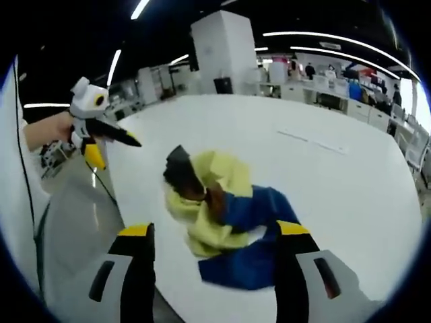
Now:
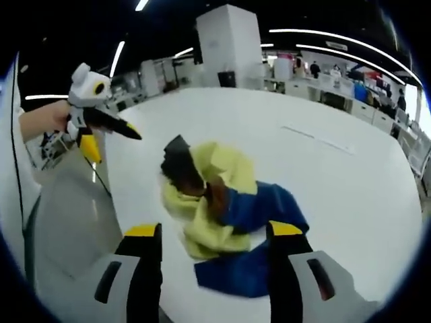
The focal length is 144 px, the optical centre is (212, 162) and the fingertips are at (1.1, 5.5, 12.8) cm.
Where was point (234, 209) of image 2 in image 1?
[232, 210]
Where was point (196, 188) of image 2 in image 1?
[197, 193]
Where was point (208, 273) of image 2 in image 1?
[211, 269]
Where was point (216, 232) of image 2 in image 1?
[217, 231]
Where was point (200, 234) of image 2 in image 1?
[203, 234]
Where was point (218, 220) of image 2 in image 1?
[218, 220]
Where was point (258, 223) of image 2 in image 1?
[254, 222]
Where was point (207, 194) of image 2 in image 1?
[207, 199]
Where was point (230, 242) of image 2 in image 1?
[229, 240]
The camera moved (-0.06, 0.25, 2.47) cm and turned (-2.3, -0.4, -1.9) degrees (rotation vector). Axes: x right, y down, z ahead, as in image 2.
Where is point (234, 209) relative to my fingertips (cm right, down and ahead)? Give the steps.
Same point in image 1: (232, 210)
Lens distortion: small
Without the rotation = (232, 210) rotated by (2.3, 0.4, 1.9) degrees = (231, 204)
Parallax in y = 204 − 209 = -5 px, too small to triangulate
Depth ≈ 17.2 cm
Right of the camera ≈ 2.7 cm
Down from the camera ≈ 5.9 cm
From the fingertips = (right, down, depth) − fingertips = (2.7, 5.9, 17.2) − (1.1, 5.5, 12.8) = (1.6, 0.4, 4.4) cm
If I closed now, would that point be between the fingertips? no
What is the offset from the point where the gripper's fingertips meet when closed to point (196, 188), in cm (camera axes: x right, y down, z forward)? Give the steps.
Same point in image 1: (197, 193)
Lens distortion: small
Without the rotation = (197, 193) rotated by (2.3, 0.4, 1.9) degrees = (197, 186)
Parallax in y = 186 − 188 = -2 px, too small to triangulate
Depth ≈ 24.2 cm
Right of the camera = (x − centre x) × depth / focal length = (196 − 212) × 24.2 / 144 = -2.7 cm
Down from the camera = (y − centre y) × depth / focal length = (188 − 162) × 24.2 / 144 = 4.4 cm
From the fingertips = (right, down, depth) − fingertips = (-2.7, 4.4, 24.2) − (1.1, 5.5, 12.8) = (-3.8, -1.1, 11.4) cm
If I closed now, would that point be between the fingertips? no
